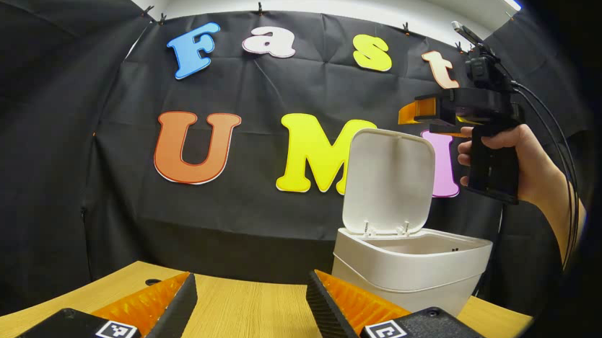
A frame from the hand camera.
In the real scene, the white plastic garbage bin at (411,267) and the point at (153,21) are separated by one hundred forty-two centimetres, point to point.
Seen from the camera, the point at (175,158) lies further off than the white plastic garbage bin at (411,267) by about fifty-one centimetres.
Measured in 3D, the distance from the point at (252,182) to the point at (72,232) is sixty-seven centimetres.
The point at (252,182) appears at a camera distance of seventy-five centimetres.
